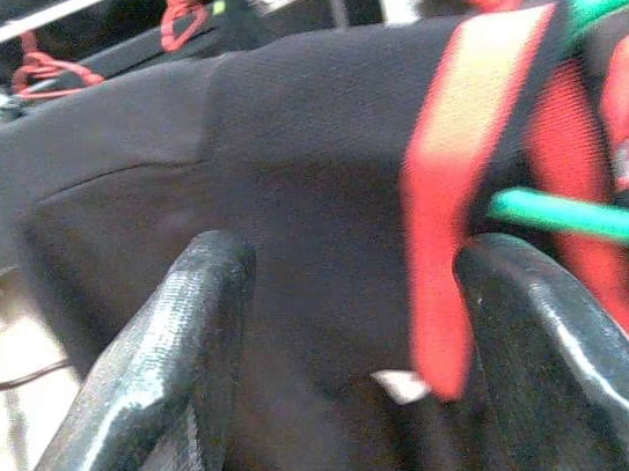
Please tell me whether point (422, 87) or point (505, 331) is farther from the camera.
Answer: point (422, 87)
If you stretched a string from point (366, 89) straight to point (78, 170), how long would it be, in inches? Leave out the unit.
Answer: 4.1
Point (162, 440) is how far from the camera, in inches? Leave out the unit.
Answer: 2.2
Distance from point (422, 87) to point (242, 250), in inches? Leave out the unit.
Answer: 2.1
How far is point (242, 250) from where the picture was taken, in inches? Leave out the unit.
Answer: 3.6
